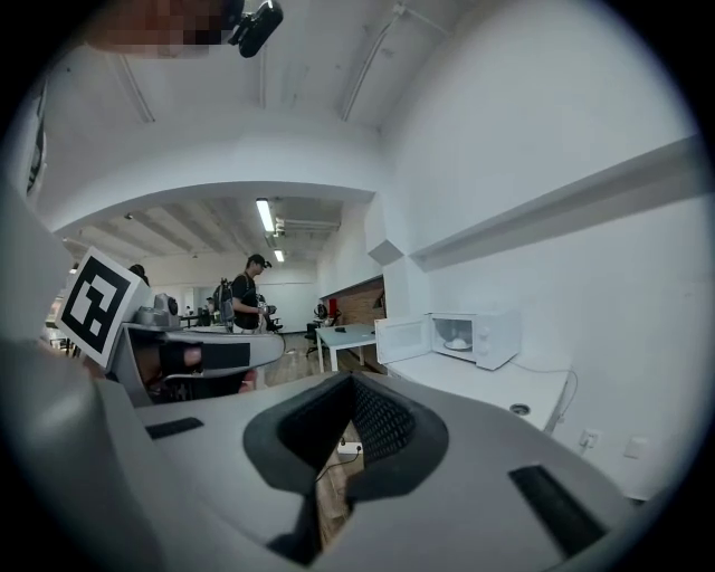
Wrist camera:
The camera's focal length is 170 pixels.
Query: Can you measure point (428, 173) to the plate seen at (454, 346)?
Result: 1.18m.
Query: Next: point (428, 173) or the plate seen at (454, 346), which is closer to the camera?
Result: The plate seen at (454, 346).
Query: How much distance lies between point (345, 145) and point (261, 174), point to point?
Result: 0.90m.
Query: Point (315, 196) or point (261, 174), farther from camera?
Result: Point (315, 196).
